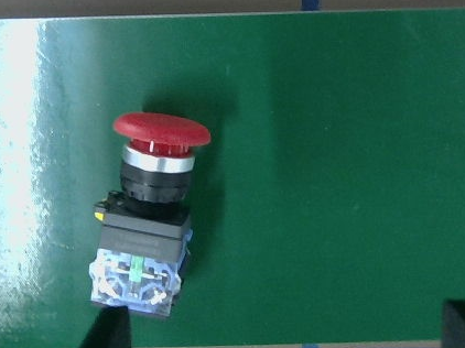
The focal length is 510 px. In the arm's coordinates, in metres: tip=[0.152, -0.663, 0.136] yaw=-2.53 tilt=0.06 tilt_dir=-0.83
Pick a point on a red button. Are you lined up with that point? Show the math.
Red button: pixel (160, 134)
Spot straight below the gripper: (272, 247)
Offset right in the picture ≈ -0.045 m
Offset up in the picture ≈ 0.054 m
Picture right, in the arm's axes = (cos(yaw), sin(yaw)) = (cos(-2.53), sin(-2.53)) = (-0.819, -0.574)
Picture up, in the arm's axes = (-sin(yaw), cos(yaw)) = (0.574, -0.819)
Move = offset right × picture right + offset up × picture up = -0.045 × (-0.819, -0.574) + 0.054 × (0.574, -0.819) = (0.068, -0.018) m
New position = tip + move = (0.152, -0.663) + (0.068, -0.018) = (0.220, -0.681) m
Distance to move = √(0.068² + (-0.018)²) = 0.070 m
Lined up (within 0.02 m)? 0.070 ≥ 0.02, so no
